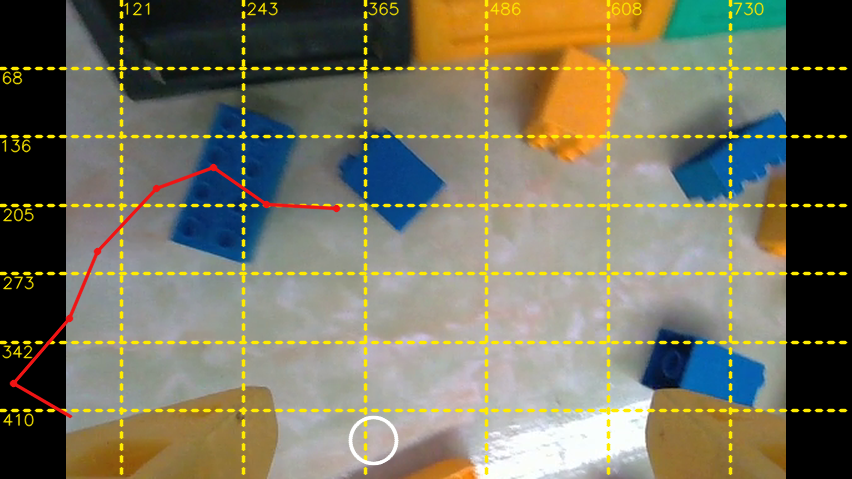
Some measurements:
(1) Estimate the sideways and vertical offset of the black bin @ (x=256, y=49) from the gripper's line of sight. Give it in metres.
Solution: About 0.09 meters left and 0.04 meters up.
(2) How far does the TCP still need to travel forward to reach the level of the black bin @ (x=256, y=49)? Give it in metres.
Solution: Still 0.14 meters.
